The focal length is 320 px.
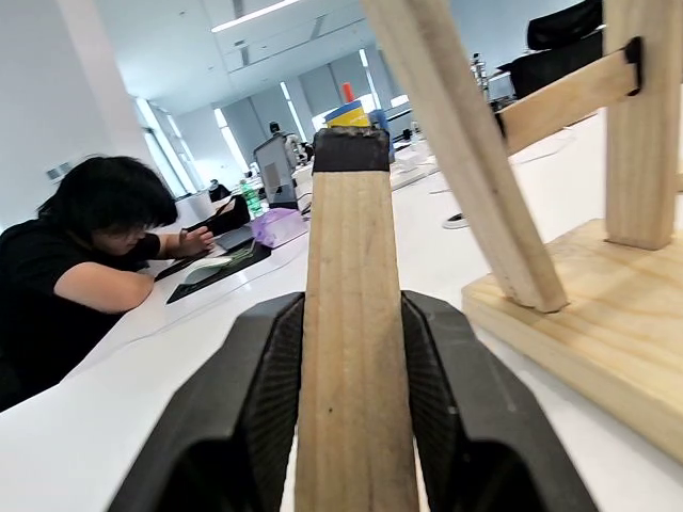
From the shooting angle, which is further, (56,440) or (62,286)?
(62,286)

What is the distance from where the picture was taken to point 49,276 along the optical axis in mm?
742

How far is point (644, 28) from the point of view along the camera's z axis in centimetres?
17.9

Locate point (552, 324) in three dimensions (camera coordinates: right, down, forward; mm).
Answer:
(116, 26, 184)

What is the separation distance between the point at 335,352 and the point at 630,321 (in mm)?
170

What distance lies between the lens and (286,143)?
0.976m

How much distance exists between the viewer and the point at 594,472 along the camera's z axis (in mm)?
135

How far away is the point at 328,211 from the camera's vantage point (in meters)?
0.101

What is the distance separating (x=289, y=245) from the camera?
723 millimetres

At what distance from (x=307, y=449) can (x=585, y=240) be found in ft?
0.862

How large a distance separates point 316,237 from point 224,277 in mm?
648

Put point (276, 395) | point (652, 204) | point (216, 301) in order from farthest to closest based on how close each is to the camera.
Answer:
point (216, 301), point (652, 204), point (276, 395)

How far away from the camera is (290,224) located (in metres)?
0.768

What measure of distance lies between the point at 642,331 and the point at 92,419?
0.477 metres

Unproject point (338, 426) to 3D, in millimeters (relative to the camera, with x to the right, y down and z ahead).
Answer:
(-2, 35, 76)

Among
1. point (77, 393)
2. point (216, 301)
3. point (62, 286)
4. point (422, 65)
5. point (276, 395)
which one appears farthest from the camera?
point (62, 286)

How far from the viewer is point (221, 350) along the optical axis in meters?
0.068

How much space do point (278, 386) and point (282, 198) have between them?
1098mm

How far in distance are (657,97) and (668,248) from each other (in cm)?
9.1

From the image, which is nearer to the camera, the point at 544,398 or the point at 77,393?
the point at 544,398

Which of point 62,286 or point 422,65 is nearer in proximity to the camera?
point 422,65

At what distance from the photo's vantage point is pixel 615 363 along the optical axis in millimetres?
150

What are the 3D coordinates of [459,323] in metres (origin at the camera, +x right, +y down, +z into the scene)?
(0.025, 0.010, 0.074)
